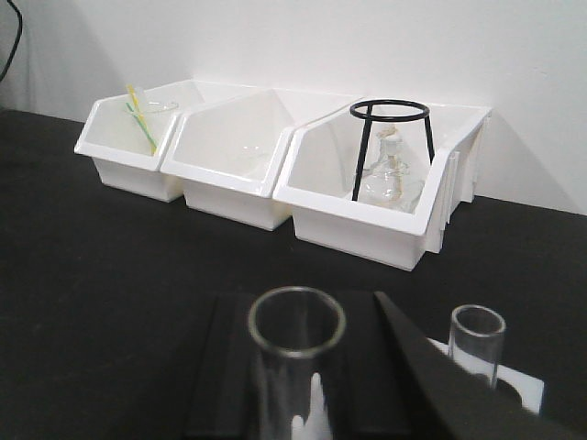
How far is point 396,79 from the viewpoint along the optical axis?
58.7 cm

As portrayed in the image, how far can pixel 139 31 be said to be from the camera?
0.793 meters

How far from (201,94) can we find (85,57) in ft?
1.008

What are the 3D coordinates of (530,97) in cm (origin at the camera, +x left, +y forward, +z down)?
(-26.6, 51.5, -12.1)

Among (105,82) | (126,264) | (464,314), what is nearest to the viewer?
(464,314)

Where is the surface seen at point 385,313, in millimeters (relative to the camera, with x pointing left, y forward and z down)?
(-20, 98, 23)

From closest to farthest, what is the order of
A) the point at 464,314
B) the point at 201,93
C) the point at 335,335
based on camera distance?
the point at 335,335, the point at 464,314, the point at 201,93

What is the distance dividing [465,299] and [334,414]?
341mm

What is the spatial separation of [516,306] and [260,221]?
0.863 feet

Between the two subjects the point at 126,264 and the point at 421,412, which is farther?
the point at 126,264

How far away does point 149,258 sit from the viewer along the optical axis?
1.499 ft

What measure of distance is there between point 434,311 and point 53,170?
2.077 feet

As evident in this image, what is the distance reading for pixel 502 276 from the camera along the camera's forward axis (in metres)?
0.420

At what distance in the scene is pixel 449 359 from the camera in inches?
3.22

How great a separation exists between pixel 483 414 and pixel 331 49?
0.604 m

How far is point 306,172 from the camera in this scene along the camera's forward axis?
483mm

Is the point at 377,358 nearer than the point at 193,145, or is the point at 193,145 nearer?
the point at 377,358

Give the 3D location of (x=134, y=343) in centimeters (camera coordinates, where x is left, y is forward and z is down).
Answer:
(12.0, 34.7, 10.5)

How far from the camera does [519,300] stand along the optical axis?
38.9 centimetres

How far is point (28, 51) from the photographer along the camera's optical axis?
98.1 cm

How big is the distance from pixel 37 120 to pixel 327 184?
78.0 cm

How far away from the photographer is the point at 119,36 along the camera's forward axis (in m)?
0.822

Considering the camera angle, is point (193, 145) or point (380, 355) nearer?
point (380, 355)
